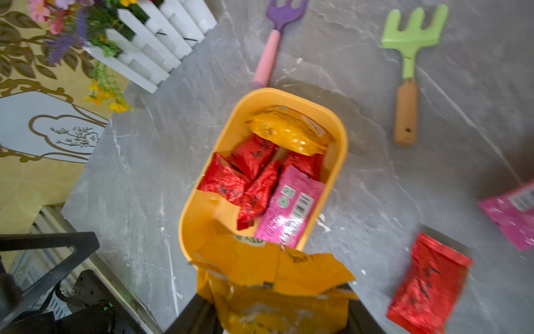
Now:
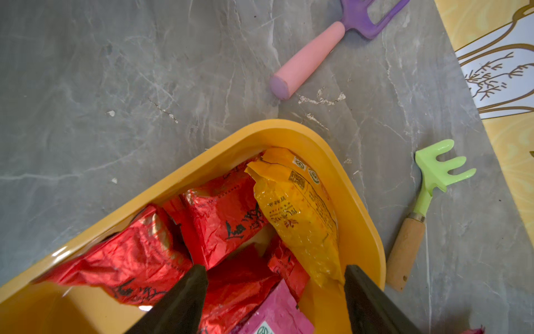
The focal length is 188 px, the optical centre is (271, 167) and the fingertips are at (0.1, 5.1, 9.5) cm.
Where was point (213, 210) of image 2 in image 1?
[244, 150]
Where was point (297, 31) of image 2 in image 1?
[258, 54]
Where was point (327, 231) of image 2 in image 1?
[289, 123]
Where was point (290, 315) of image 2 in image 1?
[303, 181]
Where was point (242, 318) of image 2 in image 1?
[271, 186]
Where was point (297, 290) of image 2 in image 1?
[306, 170]
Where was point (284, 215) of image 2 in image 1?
[265, 129]
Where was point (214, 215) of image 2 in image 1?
[245, 152]
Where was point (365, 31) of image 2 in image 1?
[294, 17]
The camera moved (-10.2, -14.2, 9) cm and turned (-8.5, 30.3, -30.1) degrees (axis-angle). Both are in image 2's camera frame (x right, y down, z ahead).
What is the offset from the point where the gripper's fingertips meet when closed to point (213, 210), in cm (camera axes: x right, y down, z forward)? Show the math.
Same point in image 1: (244, 150)
Lens distortion: small
Without the rotation = (244, 150) rotated by (8.5, -30.3, 30.1) degrees = (150, 69)
Disparity in y = 69 − 210 = -141 px
Pixels from centre = 69 − 167 = -98 px
Depth = (focal length × move down − pixels from centre × move ahead) / disparity = (188 × (-14.2) − (-98) × 9) / (-141) = (-2669.6 − (-882)) / (-141) = -1787.6 / (-141) = 12.7 cm
Right of the camera ≈ -3.9 cm
Down from the camera ≈ 2.7 cm
From the fingertips = (right, down, depth) − fingertips = (-3.9, 2.7, 12.7) − (0.1, 5.1, 9.5) = (-4.0, -2.4, 3.2) cm
If I closed now, would that point be between the fingertips? no
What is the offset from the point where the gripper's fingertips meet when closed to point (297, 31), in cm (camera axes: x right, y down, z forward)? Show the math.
Same point in image 1: (258, 54)
Lens distortion: small, but non-square pixels can throw off triangulation
Estimated depth ≈ 20.5 cm
Right of the camera ≈ 2.9 cm
Down from the camera ≈ -13.9 cm
From the fingertips = (right, down, depth) − fingertips = (2.9, -13.9, 20.5) − (0.1, 5.1, 9.5) = (2.8, -19.0, 11.0) cm
If I closed now, would that point be between the fingertips? no
